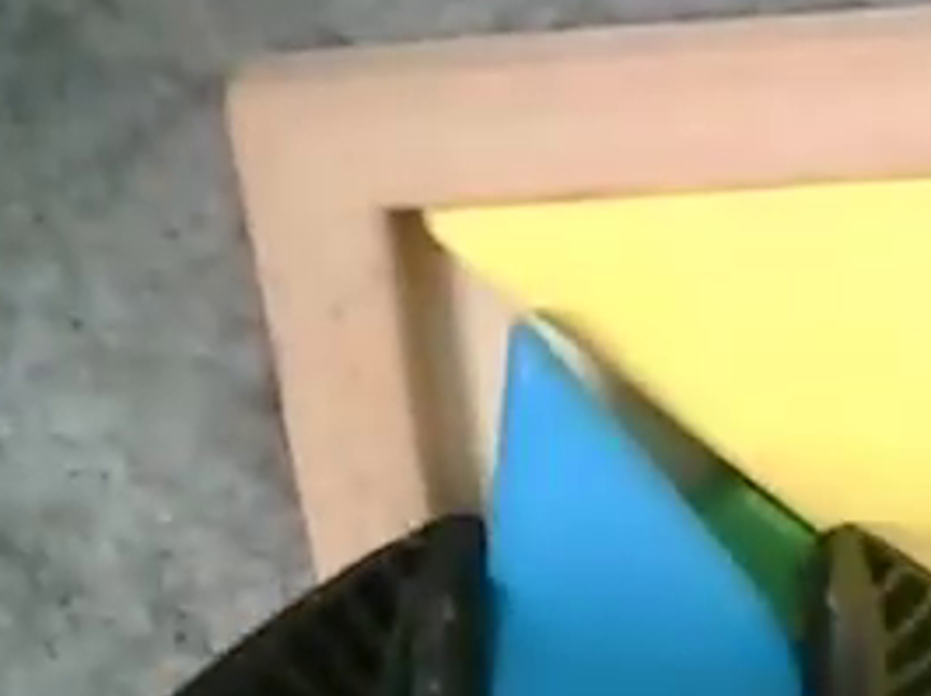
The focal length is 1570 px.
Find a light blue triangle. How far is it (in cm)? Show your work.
Location: (645, 659)
Edge pixels: (496, 629), (792, 654)
Size in the image = sqrt((792 - 496)^2 + (654 - 629)^2) = 297 px
True size: about 2.2 cm
Distance from the camera = focal length * true size / size in the image = 1570 * 2.2 / 297 = 11.6 cm
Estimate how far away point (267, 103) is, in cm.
11.3
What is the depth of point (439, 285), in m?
0.122
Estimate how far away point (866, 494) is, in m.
0.125
